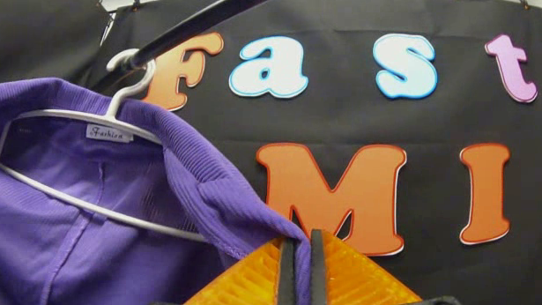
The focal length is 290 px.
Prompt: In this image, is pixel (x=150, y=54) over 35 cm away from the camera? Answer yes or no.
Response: No.

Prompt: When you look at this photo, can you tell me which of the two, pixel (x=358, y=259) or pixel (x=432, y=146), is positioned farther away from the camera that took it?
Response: Pixel (x=432, y=146) sits farther back.

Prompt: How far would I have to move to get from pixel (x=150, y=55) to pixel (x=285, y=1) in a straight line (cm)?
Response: I get 87.2 cm.

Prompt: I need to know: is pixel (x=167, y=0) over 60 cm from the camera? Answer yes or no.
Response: Yes.

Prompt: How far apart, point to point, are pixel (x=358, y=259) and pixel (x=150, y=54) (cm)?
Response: They're about 25.4 cm apart.

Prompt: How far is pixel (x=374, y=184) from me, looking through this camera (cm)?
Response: Approximately 67.1 cm.

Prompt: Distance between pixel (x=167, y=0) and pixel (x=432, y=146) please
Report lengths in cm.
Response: About 124.2 cm apart.

